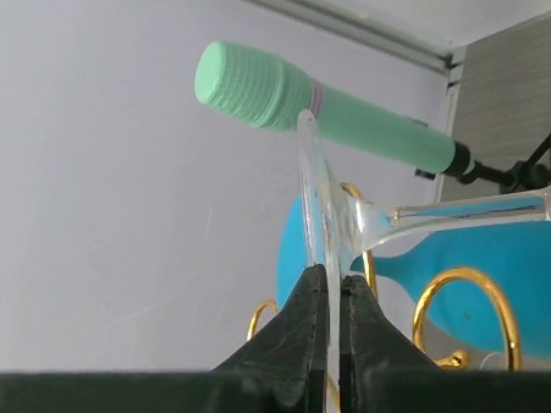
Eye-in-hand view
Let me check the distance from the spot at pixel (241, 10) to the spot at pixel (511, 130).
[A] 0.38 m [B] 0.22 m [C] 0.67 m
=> [A]
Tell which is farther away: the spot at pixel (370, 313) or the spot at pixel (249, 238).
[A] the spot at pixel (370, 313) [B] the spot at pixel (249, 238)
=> [B]
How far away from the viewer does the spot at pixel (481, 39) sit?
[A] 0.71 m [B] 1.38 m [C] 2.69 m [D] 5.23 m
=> [A]
